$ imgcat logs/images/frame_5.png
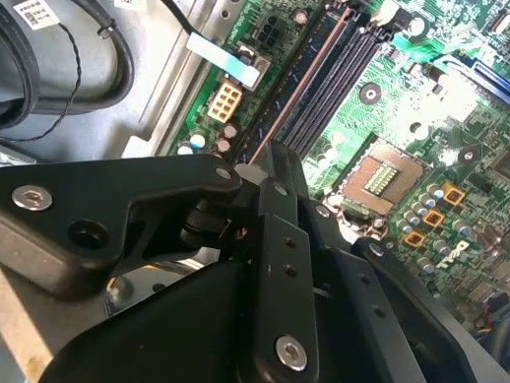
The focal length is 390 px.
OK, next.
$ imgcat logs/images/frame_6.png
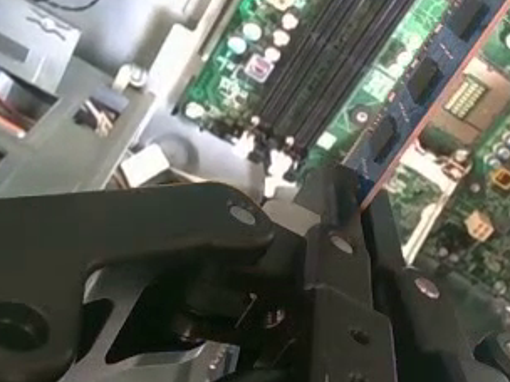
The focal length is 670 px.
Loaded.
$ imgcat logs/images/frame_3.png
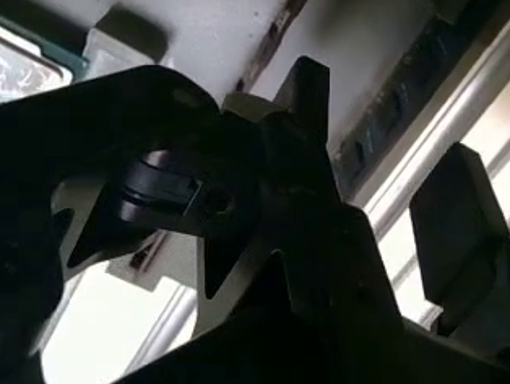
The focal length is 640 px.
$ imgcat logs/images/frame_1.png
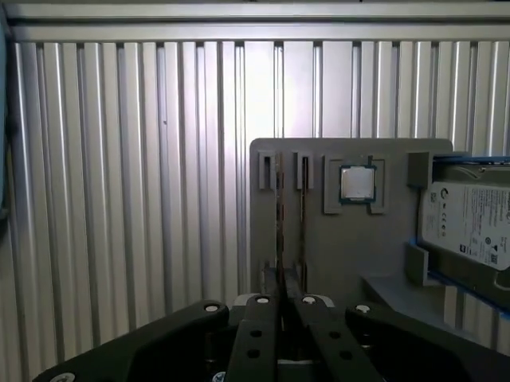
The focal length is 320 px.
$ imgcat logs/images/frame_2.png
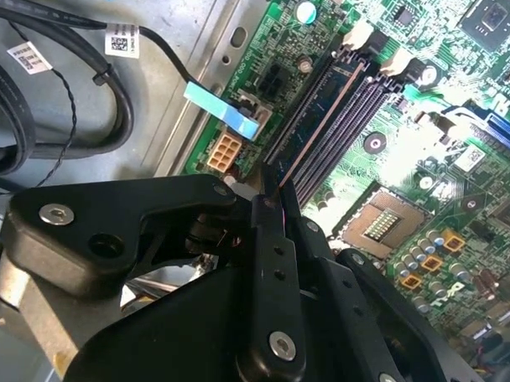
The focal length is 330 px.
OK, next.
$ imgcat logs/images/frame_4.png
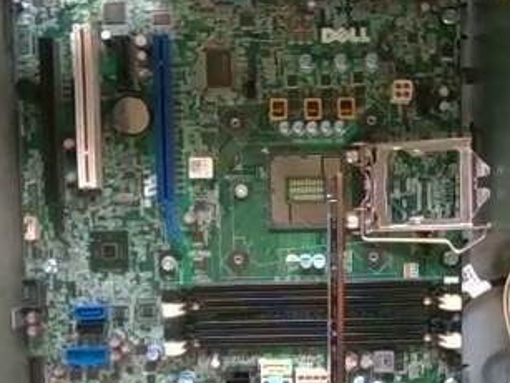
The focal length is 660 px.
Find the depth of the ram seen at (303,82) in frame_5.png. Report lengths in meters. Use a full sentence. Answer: The ram seen at (303,82) in frame_5.png sits 0.165 meters from the camera.
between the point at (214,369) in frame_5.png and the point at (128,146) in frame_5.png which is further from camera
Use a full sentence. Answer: Comparing the point at (128,146) in frame_5.png and the point at (214,369) in frame_5.png, the more distant object is the point at (128,146) in frame_5.png.
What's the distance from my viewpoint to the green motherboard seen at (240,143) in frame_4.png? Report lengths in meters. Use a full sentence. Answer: The green motherboard seen at (240,143) in frame_4.png appears at a camera distance of 0.367 meters.
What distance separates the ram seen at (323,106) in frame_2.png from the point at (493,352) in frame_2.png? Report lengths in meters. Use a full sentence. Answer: The real-world distance between the ram seen at (323,106) in frame_2.png and the point at (493,352) in frame_2.png is approximately 0.202 meters.
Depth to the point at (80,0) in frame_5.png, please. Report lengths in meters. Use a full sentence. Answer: The camera is separated from the point at (80,0) in frame_5.png by 0.173 meters.
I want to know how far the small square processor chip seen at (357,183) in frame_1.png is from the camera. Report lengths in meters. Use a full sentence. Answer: The distance between the lens and the small square processor chip seen at (357,183) in frame_1.png is 0.304 meters.
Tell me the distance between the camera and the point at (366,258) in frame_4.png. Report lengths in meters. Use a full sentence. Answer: From the lens, the point at (366,258) in frame_4.png is about 0.361 meters away.
